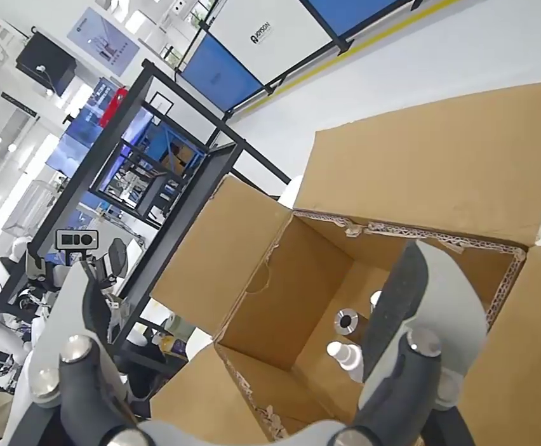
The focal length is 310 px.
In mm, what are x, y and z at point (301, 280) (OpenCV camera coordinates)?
(47, 97, 489)

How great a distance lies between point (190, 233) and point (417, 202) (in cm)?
30.4

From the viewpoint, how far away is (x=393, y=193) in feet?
1.00

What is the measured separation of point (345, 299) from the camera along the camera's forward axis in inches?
19.60

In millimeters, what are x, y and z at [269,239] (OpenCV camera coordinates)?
(-4, 30, 464)

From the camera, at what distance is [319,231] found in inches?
18.62

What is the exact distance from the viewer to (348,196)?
1.175 ft

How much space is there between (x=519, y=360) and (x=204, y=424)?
0.966 feet

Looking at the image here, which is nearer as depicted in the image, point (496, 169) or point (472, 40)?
point (496, 169)

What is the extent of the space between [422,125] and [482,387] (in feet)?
0.74

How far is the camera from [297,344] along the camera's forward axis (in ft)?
1.66

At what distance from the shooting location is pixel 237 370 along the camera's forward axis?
37.1cm

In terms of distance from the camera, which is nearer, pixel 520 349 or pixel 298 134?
pixel 520 349

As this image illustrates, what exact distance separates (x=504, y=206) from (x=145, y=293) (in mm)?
880

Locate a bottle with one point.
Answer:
(343,353)

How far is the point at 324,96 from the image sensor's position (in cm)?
229.5

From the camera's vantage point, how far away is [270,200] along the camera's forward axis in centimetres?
46.4

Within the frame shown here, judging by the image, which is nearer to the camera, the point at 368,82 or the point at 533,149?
the point at 533,149
